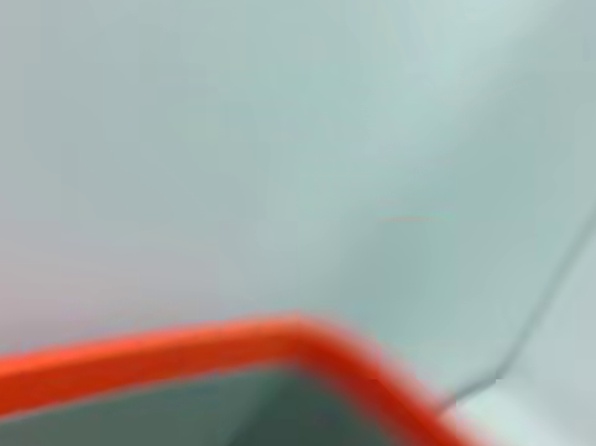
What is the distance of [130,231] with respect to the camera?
0.325 meters

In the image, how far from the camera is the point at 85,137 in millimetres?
283

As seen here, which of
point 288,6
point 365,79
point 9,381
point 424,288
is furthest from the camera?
point 424,288

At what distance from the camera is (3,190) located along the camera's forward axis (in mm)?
274

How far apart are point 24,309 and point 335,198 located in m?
0.176

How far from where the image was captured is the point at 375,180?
432 millimetres

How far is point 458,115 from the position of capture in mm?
454

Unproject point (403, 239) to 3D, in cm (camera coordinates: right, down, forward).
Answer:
(6.9, 1.1, 49.4)

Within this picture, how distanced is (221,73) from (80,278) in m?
0.106

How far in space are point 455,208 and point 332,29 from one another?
0.728 ft

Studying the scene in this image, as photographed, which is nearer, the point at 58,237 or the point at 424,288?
the point at 58,237

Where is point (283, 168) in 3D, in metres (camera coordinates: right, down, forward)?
(-0.007, -0.027, 0.370)

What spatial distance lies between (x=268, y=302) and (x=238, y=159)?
109 mm

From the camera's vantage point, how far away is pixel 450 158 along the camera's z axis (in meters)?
0.478

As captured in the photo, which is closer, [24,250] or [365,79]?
[24,250]

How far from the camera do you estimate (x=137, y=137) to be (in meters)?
0.299

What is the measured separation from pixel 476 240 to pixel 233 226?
26.4cm

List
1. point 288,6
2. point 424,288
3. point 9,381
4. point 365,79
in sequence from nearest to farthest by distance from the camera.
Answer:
point 9,381, point 288,6, point 365,79, point 424,288

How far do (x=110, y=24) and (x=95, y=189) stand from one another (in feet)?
0.229

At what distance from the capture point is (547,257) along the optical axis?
27.58 inches

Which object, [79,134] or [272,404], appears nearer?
[79,134]

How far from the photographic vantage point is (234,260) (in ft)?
1.257

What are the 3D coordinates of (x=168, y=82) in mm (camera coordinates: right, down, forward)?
(-51, -55, 293)
